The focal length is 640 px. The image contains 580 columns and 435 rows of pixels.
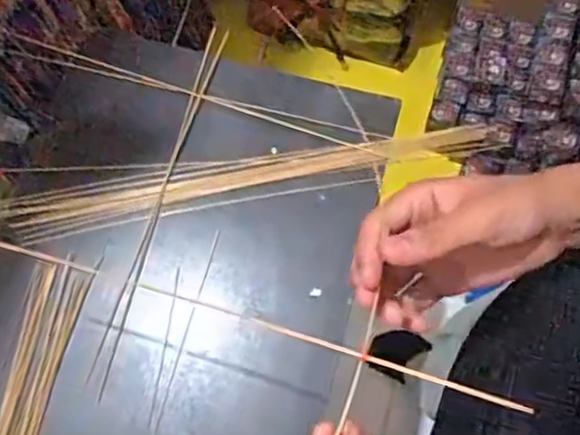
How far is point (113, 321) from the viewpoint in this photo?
68.4cm

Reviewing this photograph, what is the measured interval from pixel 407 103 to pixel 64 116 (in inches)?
39.88

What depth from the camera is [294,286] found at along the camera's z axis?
0.709 metres

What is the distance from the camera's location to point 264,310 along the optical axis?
691 mm

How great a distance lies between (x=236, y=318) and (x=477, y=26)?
3.463 feet

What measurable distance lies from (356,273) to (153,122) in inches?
24.68

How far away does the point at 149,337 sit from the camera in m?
0.674

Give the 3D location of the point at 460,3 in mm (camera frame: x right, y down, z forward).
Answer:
(388, -487, 1451)

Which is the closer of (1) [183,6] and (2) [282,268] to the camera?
(2) [282,268]

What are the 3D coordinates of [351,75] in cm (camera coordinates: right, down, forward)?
(15.8, -36.6, 164.3)

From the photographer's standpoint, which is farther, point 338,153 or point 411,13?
point 411,13

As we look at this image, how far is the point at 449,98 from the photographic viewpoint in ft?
4.559

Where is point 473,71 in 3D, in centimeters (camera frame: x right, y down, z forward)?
(39.9, -31.8, 139.2)

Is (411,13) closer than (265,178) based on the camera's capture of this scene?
No

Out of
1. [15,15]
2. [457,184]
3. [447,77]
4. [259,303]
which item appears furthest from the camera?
[447,77]

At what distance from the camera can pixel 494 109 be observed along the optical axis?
4.495 feet

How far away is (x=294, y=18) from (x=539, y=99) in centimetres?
58.0

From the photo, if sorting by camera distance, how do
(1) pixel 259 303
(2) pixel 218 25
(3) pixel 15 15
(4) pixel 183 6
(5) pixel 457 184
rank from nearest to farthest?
(5) pixel 457 184
(1) pixel 259 303
(3) pixel 15 15
(4) pixel 183 6
(2) pixel 218 25

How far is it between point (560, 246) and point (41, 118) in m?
0.714

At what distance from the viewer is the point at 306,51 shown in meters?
1.594

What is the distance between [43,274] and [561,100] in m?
1.061

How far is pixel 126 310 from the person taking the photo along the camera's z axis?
0.683 meters

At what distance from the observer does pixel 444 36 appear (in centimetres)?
154.3
